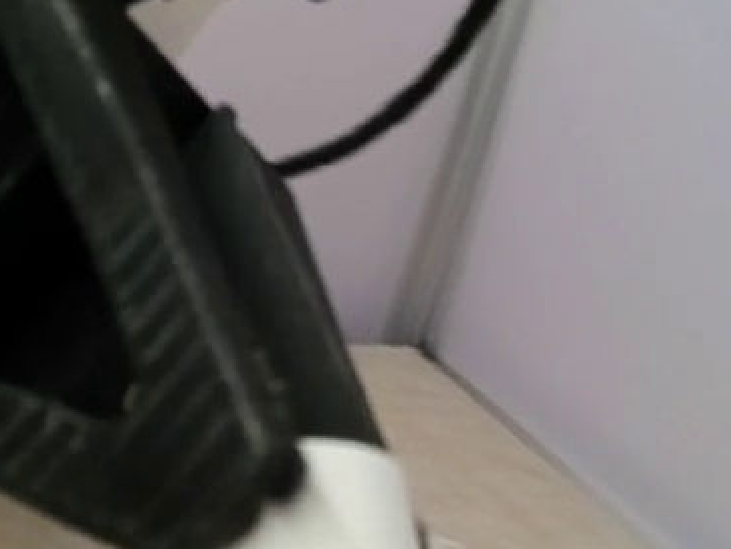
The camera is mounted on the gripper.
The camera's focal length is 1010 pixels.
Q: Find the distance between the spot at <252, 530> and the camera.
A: ~8.5 centimetres.
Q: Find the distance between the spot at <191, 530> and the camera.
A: ~8.3 centimetres.
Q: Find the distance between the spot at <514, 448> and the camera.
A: ~81.2 centimetres.
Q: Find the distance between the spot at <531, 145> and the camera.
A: ~89.9 centimetres.
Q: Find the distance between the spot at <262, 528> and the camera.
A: ~8.5 centimetres.
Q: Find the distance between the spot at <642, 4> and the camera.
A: ~80.2 centimetres.
